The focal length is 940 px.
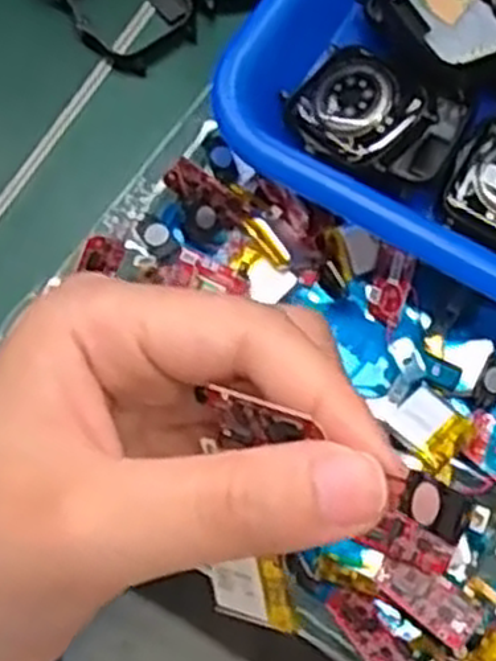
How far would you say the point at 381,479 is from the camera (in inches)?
6.56

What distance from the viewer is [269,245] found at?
0.921 ft

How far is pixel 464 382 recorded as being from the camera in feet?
0.929

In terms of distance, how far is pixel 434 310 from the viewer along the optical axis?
0.294 metres

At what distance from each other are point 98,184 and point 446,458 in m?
0.149

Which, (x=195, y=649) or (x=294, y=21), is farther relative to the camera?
(x=195, y=649)

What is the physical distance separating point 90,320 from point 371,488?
6.4 cm

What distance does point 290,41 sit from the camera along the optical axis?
0.295 meters

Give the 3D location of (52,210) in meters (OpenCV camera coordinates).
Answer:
(-0.067, -0.041, 0.320)

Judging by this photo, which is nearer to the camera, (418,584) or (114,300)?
(114,300)

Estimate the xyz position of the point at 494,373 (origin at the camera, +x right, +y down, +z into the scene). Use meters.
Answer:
(0.073, 0.012, 0.282)

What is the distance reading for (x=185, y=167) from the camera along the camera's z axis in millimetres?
288

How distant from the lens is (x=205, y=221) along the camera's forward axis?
0.963ft

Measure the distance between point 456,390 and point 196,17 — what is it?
0.515 ft

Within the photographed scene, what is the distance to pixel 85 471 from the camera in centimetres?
17.2

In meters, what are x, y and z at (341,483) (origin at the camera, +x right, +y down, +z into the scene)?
(0.016, 0.026, 0.166)

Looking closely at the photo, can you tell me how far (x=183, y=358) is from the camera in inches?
7.19

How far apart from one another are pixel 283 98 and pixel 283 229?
42 millimetres

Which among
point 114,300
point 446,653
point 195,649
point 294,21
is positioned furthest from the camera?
point 195,649

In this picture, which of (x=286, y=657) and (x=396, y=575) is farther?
(x=286, y=657)

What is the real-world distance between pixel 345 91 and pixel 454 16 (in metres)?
0.046

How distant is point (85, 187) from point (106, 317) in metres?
0.148

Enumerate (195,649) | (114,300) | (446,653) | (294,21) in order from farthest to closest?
(195,649) → (294,21) → (446,653) → (114,300)
